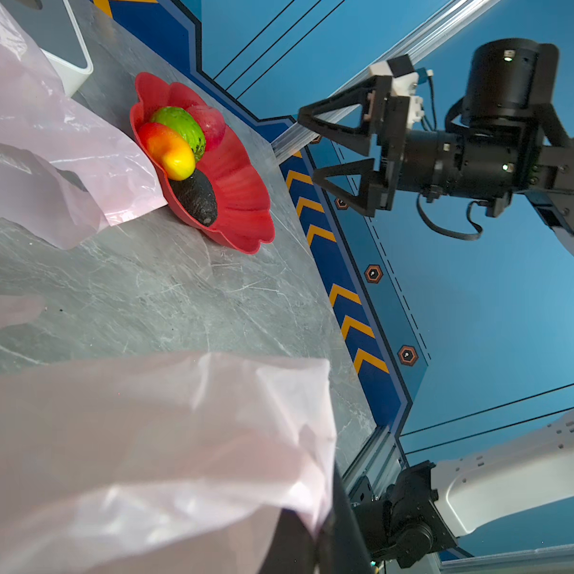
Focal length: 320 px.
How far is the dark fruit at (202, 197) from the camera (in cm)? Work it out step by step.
Physical span ≈ 4.2 cm
Edge pixels: (182, 206), (214, 193)
Span in pixels = √((214 − 182)² + (206 − 193)²) = 35 px
Distance = focal length × physical span ÷ span in pixels = 320 × 4.2 ÷ 35 = 38.4 cm
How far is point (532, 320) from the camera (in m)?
0.646
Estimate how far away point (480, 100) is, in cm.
29.0
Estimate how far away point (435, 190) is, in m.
0.312
